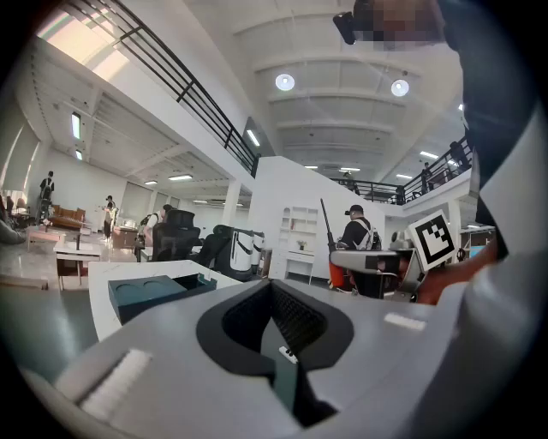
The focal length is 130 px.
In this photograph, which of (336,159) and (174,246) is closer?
(174,246)

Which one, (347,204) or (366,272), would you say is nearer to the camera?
(366,272)

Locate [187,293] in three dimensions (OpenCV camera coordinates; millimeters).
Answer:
(-319, 299, 400)

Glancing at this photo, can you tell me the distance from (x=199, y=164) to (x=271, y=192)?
7.415 ft

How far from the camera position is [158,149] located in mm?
2390

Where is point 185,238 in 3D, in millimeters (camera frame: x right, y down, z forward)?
(-870, 238, 1175)

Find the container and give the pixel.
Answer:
[152, 293]

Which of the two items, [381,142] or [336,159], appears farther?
[336,159]

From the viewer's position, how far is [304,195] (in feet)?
11.945

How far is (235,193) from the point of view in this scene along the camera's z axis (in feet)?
11.229

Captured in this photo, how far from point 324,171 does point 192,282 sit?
8793 millimetres

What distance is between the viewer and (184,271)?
70.3cm

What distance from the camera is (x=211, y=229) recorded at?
5.809 meters

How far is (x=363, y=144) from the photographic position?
4.967 meters

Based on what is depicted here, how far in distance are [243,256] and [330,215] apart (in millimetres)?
2463

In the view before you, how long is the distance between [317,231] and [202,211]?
564.7 cm

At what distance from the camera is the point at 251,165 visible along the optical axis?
439.4 cm

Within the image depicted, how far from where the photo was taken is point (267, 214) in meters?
3.820
